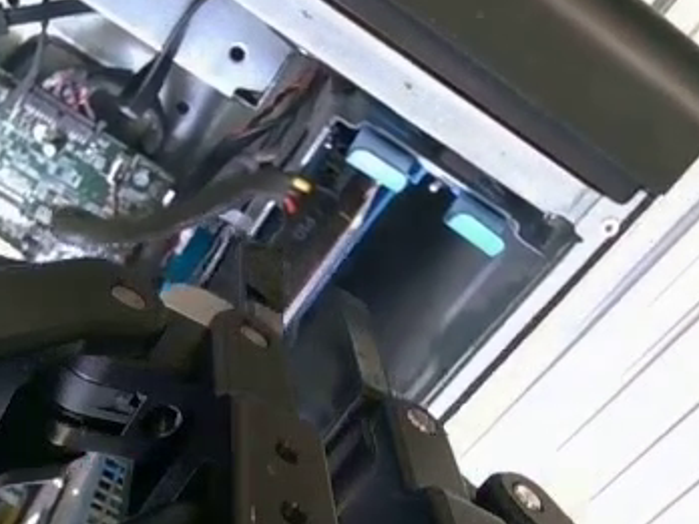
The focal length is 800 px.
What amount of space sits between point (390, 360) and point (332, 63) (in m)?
0.123

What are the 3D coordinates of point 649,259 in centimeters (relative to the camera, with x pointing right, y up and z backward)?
(14.2, 0.0, -39.7)

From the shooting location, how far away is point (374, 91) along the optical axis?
18.7 cm

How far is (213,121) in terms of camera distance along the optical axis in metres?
0.353

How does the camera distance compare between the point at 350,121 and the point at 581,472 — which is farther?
the point at 581,472

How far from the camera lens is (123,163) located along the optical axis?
0.341 metres

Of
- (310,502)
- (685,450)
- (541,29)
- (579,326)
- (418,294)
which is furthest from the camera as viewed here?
(685,450)

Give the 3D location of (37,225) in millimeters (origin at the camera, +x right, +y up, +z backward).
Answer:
(-142, 17, -353)

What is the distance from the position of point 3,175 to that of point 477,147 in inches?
9.32

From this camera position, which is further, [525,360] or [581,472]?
[581,472]

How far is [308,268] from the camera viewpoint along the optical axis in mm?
224

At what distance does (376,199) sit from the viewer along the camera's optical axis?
0.223 metres

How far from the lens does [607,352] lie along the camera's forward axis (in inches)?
16.43

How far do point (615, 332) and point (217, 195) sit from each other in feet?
0.909

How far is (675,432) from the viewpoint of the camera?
439mm

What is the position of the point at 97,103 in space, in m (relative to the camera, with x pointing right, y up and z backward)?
(-0.106, 0.066, -0.331)

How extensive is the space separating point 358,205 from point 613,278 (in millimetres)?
222

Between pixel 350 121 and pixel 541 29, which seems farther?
pixel 350 121

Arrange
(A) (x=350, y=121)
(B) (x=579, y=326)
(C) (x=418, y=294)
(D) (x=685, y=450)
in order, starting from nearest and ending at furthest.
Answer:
(A) (x=350, y=121) < (C) (x=418, y=294) < (B) (x=579, y=326) < (D) (x=685, y=450)

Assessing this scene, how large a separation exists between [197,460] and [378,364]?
47mm

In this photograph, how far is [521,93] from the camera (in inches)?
7.36

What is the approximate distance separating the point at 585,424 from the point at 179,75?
0.906 feet

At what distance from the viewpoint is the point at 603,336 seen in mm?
414
